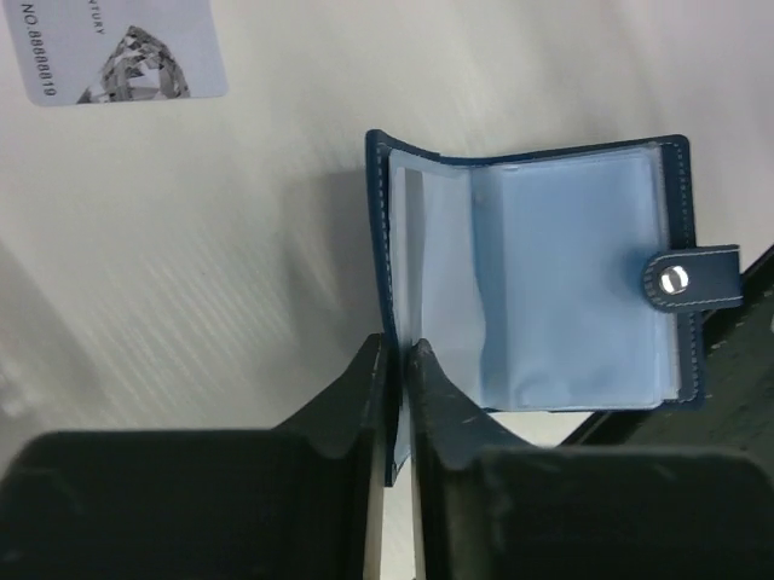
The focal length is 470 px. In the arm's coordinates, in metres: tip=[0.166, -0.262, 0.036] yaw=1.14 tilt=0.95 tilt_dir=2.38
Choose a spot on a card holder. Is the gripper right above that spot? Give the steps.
Card holder: pixel (552, 274)
Spot straight below the gripper: (366, 343)
Gap right in the picture: about 0.066 m
Gap up in the picture: about 0.025 m
Picture right, in the arm's axes = (cos(yaw), sin(yaw)) = (cos(1.14), sin(1.14)) = (0.418, 0.909)
Picture up, in the arm's axes = (-sin(yaw), cos(yaw)) = (-0.909, 0.418)
Move = gap right * picture right + gap up * picture up = 0.066 * (0.418, 0.909) + 0.025 * (-0.909, 0.418) = (0.005, 0.070) m
Target = tip + move = (0.166, -0.262) + (0.005, 0.070) = (0.171, -0.192) m
Length of the move = sqrt(0.005^2 + 0.070^2) = 0.070 m
Lined up (within 0.02 m)? 0.070 >= 0.02, so no
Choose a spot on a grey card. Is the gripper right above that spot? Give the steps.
Grey card: pixel (85, 51)
Spot straight below the gripper: (366, 343)
Gap right in the picture: about -0.088 m
Gap up in the picture: about 0.089 m
Picture right, in the arm's axes = (cos(yaw), sin(yaw)) = (cos(1.14), sin(1.14)) = (0.418, 0.909)
Picture up, in the arm's axes = (-sin(yaw), cos(yaw)) = (-0.909, 0.418)
Move = gap right * picture right + gap up * picture up = -0.088 * (0.418, 0.909) + 0.089 * (-0.909, 0.418) = (-0.118, -0.043) m
Target = tip + move = (0.166, -0.262) + (-0.118, -0.043) = (0.048, -0.305) m
Length of the move = sqrt((-0.118)^2 + (-0.043)^2) = 0.126 m
Lined up (within 0.02 m)? 0.126 >= 0.02, so no
